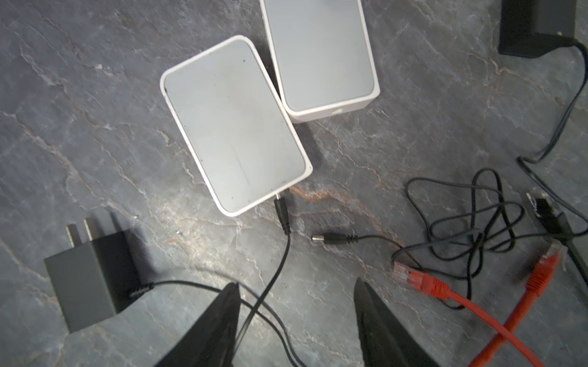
Query: What would you say the width of the switch is?
Result: 7.0 cm
Query: Distance of the counter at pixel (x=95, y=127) from the lens?
Result: 15.8 cm
Query: Looking at this picture, how long is the switch?
Result: 10.5 cm
Query: how far apart the plug at pixel (x=282, y=213) and the counter
Result: 15.7 cm
